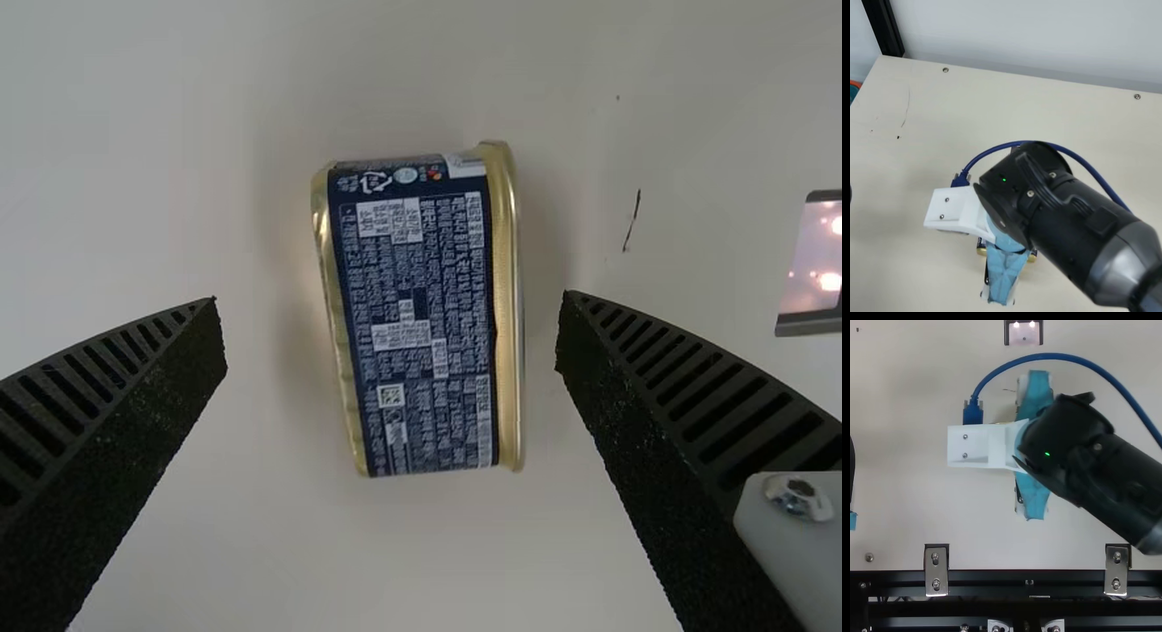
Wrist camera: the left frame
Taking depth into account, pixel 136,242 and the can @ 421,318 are 10.9 centimetres apart.
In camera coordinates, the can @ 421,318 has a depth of 13.2 centimetres.
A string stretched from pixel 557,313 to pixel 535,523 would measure 10.5 centimetres.
